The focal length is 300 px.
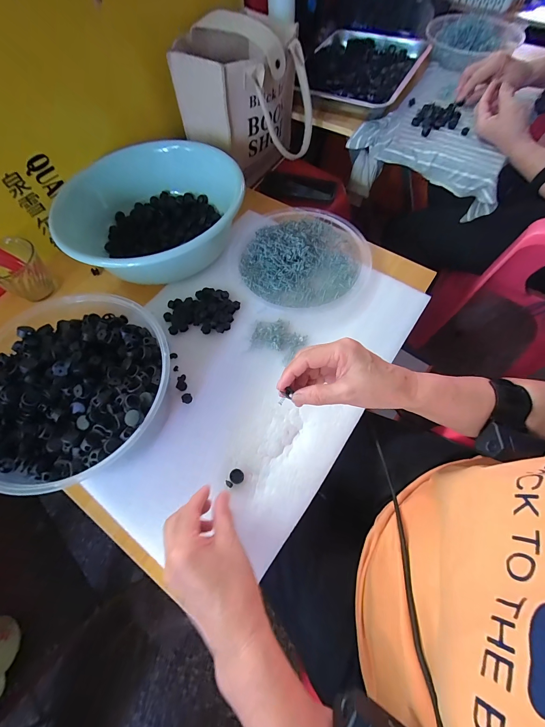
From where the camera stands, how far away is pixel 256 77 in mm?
519

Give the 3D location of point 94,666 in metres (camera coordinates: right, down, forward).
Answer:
(-0.417, 0.711, 0.700)

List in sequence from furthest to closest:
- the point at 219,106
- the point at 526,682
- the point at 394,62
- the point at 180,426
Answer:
1. the point at 394,62
2. the point at 219,106
3. the point at 180,426
4. the point at 526,682

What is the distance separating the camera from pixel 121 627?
0.73 meters

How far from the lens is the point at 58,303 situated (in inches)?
16.13

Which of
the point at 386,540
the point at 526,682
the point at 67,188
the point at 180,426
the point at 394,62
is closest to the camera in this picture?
the point at 526,682

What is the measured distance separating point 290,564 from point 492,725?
25.9 centimetres

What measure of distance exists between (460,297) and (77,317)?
0.87 m

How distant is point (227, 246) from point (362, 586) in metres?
0.56

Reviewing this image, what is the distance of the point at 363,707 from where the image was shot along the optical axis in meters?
0.22

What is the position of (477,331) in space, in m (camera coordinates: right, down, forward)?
(0.675, -0.106, 0.984)

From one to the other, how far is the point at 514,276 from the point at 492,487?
0.64 meters

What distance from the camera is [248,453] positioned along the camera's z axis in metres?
0.41

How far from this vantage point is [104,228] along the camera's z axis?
0.58 meters

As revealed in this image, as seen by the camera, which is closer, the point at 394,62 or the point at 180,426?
the point at 180,426

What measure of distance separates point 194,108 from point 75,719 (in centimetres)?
131.8

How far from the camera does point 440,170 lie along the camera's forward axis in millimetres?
598

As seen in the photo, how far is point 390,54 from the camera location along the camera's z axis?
27.95 inches

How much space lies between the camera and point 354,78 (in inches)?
27.52

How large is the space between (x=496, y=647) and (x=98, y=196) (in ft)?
2.48

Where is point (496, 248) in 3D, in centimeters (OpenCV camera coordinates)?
(50.4, -26.0, 67.2)

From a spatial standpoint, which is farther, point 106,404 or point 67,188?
point 67,188

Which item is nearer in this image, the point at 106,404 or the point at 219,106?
the point at 106,404
